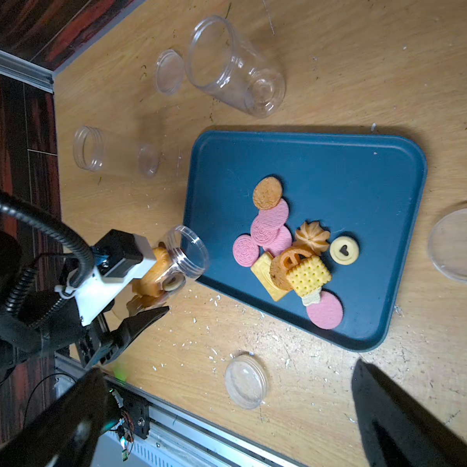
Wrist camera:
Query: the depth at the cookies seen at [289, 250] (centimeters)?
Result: about 31.5 cm
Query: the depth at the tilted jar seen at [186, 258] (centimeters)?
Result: about 30.2 cm
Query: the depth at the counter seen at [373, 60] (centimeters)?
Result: about 27.9 cm
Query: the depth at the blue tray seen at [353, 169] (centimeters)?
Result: about 29.2 cm
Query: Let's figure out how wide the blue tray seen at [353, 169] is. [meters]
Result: about 0.307 m
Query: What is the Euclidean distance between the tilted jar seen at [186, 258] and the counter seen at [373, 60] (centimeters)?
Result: about 28.6 cm
